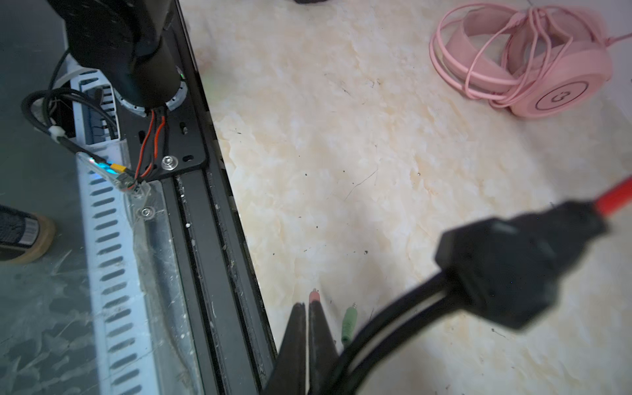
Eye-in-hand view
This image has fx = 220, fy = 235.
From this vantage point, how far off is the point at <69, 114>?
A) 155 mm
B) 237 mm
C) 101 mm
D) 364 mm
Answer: B
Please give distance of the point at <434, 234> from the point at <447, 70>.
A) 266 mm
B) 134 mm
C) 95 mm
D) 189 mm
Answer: A
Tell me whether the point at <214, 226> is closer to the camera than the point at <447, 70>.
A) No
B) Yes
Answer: B
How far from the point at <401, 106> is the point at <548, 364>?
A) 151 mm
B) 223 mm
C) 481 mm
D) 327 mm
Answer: D
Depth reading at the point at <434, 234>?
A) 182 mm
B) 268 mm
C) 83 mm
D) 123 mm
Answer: B
